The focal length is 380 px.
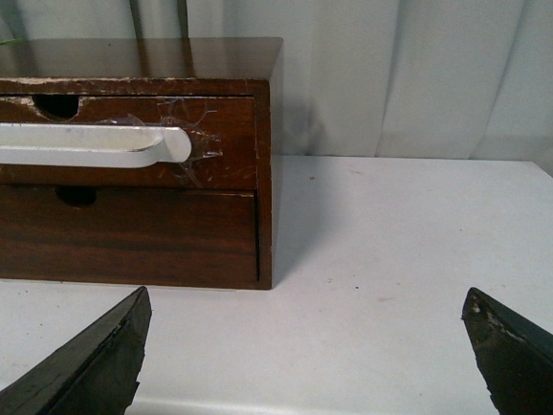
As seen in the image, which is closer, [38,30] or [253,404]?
[253,404]

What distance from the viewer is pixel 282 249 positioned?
452 mm

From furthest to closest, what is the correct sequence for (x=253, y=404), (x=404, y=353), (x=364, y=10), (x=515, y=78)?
(x=515, y=78)
(x=364, y=10)
(x=404, y=353)
(x=253, y=404)

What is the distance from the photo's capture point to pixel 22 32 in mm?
582

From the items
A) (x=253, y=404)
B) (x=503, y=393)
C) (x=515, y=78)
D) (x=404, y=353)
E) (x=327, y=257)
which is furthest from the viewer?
(x=515, y=78)

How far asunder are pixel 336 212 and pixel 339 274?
0.417ft

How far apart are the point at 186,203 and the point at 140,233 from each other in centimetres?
6.0

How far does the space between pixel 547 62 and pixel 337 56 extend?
1.002 feet

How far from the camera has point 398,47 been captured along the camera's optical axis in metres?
0.558

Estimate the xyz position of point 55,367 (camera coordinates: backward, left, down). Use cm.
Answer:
(-6.9, 4.1, 3.0)

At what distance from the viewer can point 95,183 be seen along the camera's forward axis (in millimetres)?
329

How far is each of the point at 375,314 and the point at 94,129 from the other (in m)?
0.299

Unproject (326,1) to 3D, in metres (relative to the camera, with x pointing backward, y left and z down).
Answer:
(-0.529, -0.069, -0.286)

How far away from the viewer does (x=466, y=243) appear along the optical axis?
465mm

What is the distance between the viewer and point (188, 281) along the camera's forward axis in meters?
0.383

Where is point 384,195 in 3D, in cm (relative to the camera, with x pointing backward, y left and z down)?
(-56.1, -15.7, -1.7)

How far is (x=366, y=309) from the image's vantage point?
371 mm

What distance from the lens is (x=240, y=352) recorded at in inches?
12.85

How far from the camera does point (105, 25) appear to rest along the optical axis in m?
0.562

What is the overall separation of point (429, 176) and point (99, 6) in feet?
1.841

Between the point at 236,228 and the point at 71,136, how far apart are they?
6.15 inches

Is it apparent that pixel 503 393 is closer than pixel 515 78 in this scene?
Yes

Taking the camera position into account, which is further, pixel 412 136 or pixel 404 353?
pixel 412 136
